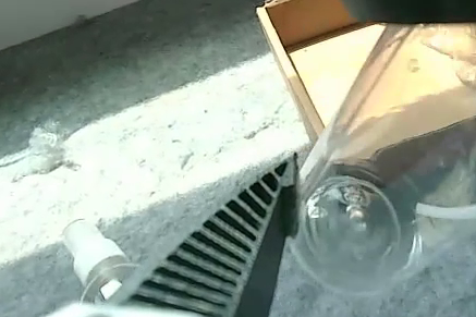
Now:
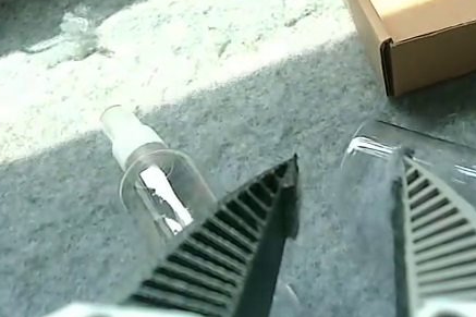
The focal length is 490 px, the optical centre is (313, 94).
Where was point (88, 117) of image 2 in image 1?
[50, 231]
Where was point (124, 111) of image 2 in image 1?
[87, 225]
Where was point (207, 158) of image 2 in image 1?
hidden
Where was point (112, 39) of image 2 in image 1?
[79, 153]
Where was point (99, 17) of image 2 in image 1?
[67, 132]
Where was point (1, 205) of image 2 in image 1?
out of view
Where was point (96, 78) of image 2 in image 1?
[60, 192]
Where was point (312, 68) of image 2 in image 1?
hidden
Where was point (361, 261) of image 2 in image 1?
out of view
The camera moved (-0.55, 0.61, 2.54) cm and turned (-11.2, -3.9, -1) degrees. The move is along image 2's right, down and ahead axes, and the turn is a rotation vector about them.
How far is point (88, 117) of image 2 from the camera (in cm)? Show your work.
Same point in image 1: (50, 231)
Lens distortion: small
Without the rotation = (50, 231) rotated by (11.2, 3.9, 1) degrees = (98, 125)
Parallax in x = 98 - 88 = 10 px
Pixels from centre = 98 - 313 = -215 px
Depth = (focal length * move right - pixels from centre * move ahead) / parallax = (490 * (-0.55) - (-215) * 2.54) / 10 = (-269.5 - (-546.1)) / 10 = 276.6 / 10 = 27.7 cm
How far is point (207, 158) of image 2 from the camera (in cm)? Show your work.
Same point in image 1: hidden, so can't triangulate
Estimated depth ≈ 24.8 cm
